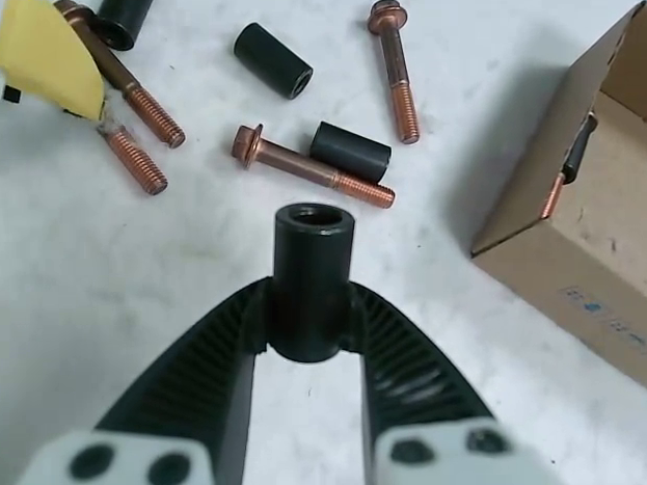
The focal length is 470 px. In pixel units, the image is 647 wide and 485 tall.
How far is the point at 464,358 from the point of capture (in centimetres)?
19.0

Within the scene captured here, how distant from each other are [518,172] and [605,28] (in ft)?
0.495

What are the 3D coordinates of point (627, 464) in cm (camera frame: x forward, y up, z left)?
(18.8, -9.1, -12.4)

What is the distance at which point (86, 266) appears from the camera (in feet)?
0.572

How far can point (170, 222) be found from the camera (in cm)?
18.7

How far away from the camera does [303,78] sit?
212 millimetres

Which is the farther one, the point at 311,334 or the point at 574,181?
the point at 574,181

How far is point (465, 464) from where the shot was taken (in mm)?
74

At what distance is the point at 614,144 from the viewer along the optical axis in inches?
9.73

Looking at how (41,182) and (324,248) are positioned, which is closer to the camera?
(324,248)

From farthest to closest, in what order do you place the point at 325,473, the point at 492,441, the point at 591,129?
the point at 591,129 → the point at 325,473 → the point at 492,441

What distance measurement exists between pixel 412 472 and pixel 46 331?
14.2 cm

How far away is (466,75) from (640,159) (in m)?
0.103

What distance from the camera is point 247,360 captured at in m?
0.106

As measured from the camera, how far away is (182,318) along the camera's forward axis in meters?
0.174

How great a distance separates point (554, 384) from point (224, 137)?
17.5 cm

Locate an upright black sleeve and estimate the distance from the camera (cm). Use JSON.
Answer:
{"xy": [309, 263], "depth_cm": 11.3}

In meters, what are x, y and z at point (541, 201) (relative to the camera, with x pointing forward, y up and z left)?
(0.172, 0.015, -0.081)
